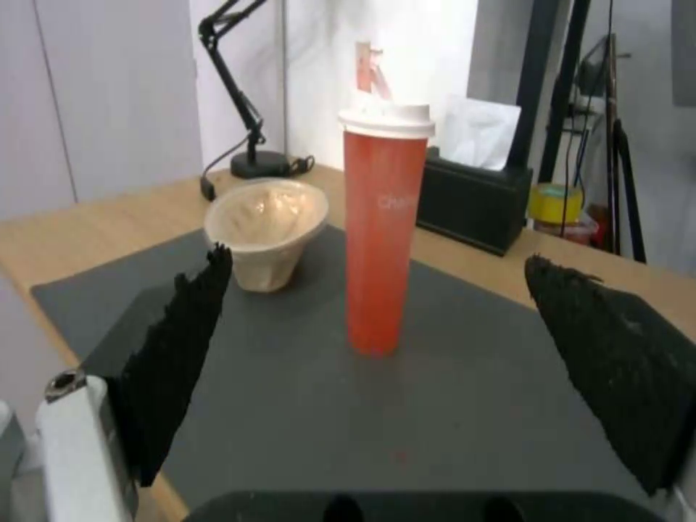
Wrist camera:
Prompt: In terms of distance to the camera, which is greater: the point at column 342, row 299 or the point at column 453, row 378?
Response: It would be the point at column 342, row 299.

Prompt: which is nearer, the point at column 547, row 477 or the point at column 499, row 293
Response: the point at column 547, row 477

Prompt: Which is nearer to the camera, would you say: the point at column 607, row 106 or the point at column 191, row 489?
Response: It looks like the point at column 191, row 489 is nearer.

